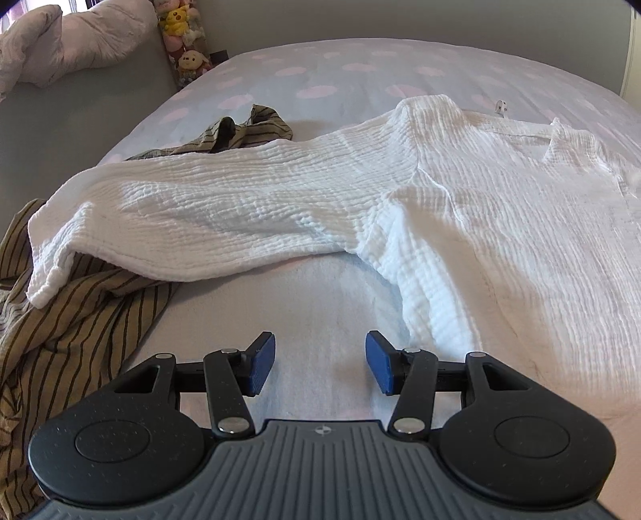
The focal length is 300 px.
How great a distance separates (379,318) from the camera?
7.57 inches

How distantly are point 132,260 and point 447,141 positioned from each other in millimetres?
345

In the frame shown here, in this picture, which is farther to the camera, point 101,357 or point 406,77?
point 406,77

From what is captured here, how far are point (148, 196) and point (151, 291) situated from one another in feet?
0.284

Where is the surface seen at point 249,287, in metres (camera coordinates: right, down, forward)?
(-0.055, 0.014, 0.221)

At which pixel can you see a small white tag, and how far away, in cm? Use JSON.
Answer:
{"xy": [500, 107], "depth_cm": 36.4}

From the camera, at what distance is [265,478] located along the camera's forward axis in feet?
0.149

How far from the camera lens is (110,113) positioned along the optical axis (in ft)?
3.539

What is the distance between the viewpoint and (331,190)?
25.7 cm

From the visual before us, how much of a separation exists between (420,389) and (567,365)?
15.9cm

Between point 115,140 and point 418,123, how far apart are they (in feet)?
5.050

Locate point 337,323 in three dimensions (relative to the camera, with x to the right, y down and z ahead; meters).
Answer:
(0.010, 0.036, 0.195)

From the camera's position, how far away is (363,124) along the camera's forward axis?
13.51 inches

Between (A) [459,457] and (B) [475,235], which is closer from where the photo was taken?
(A) [459,457]

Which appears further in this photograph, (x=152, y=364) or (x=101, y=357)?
(x=101, y=357)

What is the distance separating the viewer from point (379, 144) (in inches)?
12.37

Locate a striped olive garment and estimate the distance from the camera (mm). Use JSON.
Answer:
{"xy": [80, 327], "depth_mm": 164}

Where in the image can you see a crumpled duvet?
(72, 40)

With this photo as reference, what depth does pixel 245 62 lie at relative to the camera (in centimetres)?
75.1

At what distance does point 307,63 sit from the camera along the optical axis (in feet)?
2.001
